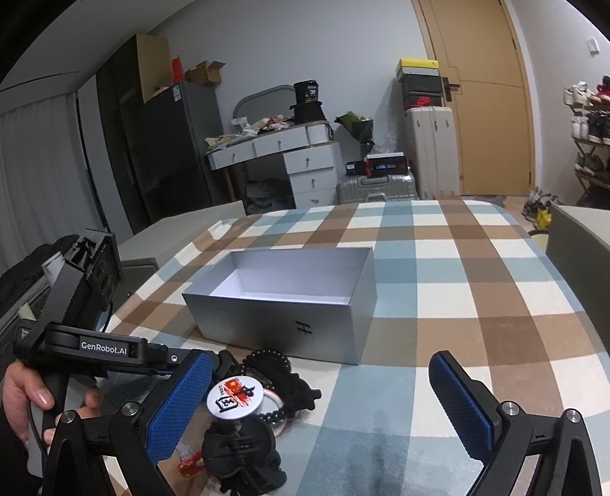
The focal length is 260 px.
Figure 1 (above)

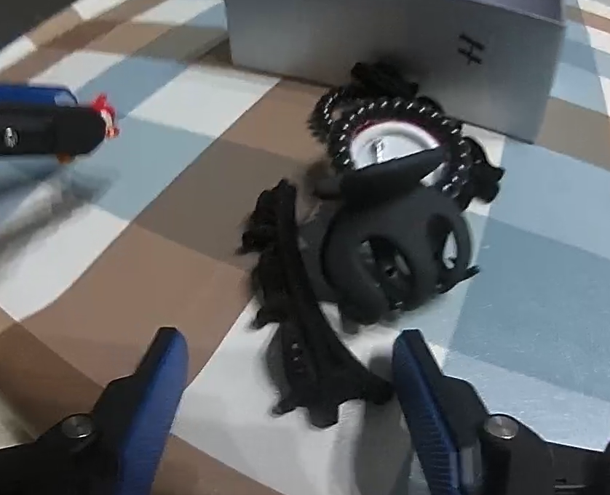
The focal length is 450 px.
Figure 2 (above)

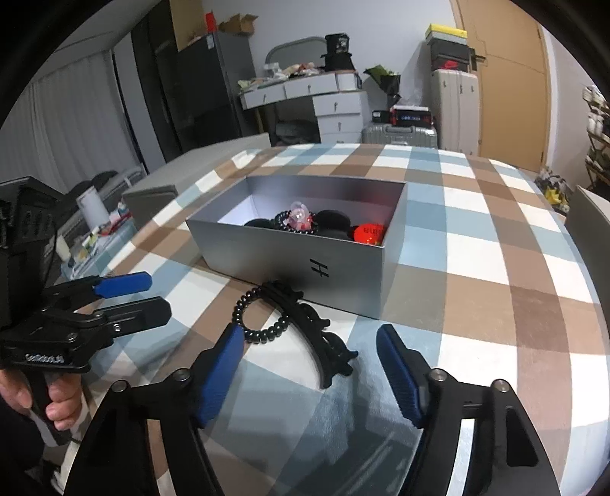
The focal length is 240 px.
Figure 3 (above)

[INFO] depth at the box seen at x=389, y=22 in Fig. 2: 19.2 cm
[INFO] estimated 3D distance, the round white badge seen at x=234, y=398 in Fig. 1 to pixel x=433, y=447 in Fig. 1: 13.9 cm
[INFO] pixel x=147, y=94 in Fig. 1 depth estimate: 181.4 cm
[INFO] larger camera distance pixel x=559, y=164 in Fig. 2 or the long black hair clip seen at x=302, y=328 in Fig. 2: pixel x=559, y=164 in Fig. 2
